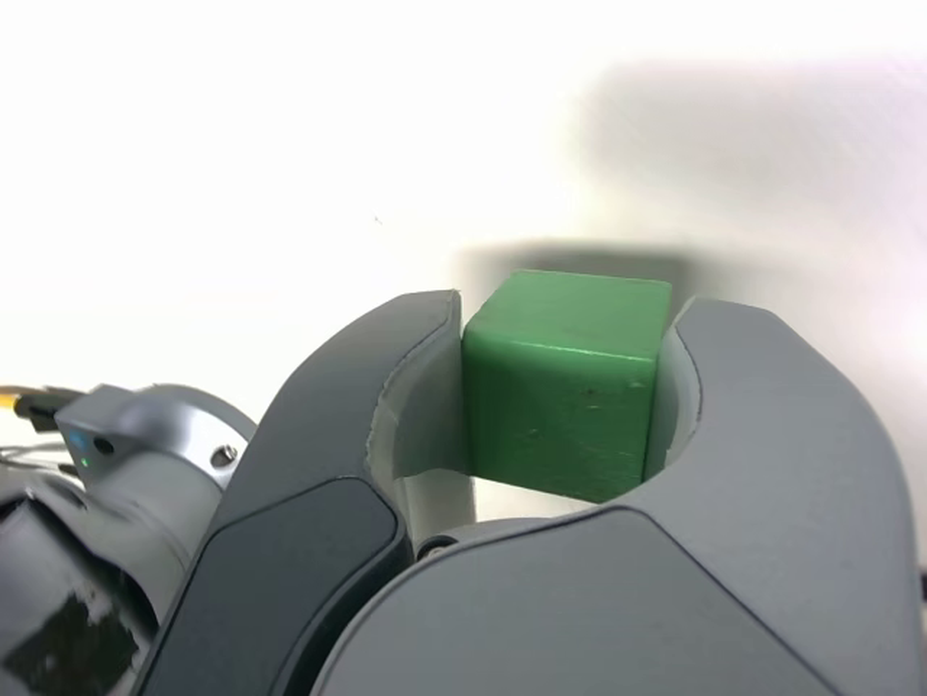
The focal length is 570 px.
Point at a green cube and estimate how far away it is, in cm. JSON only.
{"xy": [561, 347], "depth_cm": 10.7}
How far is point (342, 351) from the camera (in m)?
0.10
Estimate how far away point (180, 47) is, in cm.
19.3
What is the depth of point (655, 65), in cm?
15.7
